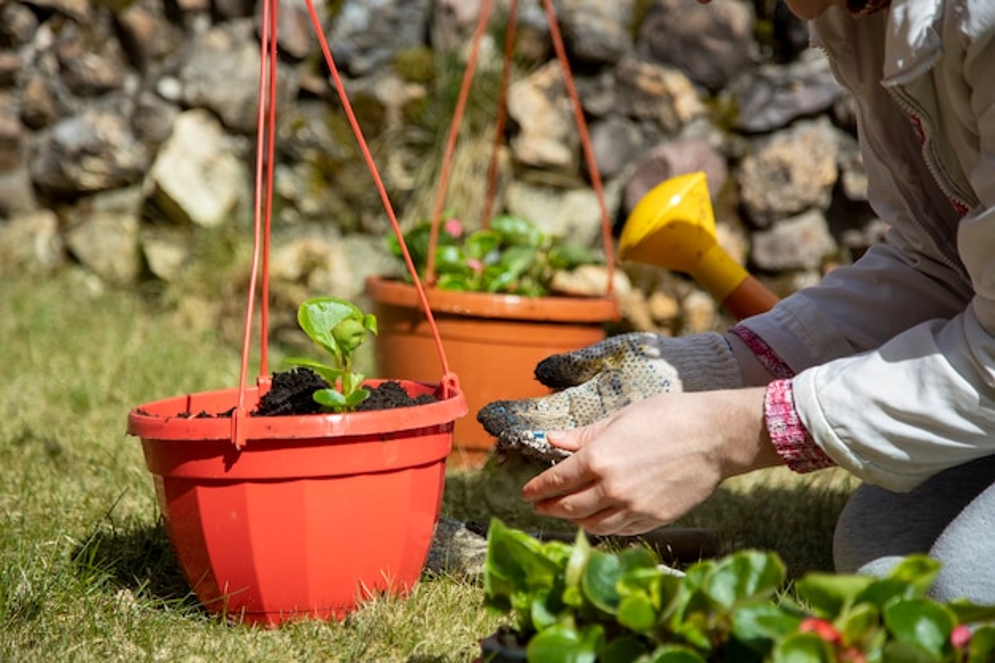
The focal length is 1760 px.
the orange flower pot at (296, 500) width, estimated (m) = 0.2
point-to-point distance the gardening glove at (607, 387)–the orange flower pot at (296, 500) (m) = 0.3
